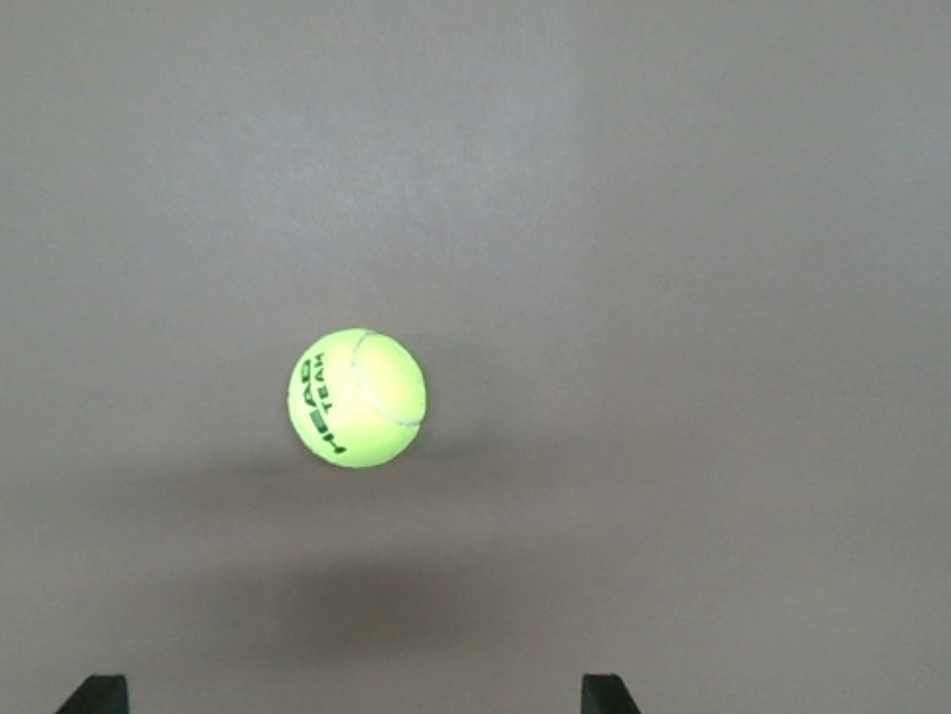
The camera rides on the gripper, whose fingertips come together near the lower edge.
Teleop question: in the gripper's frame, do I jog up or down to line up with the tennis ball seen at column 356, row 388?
up

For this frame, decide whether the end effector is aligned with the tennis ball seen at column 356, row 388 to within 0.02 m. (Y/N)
N

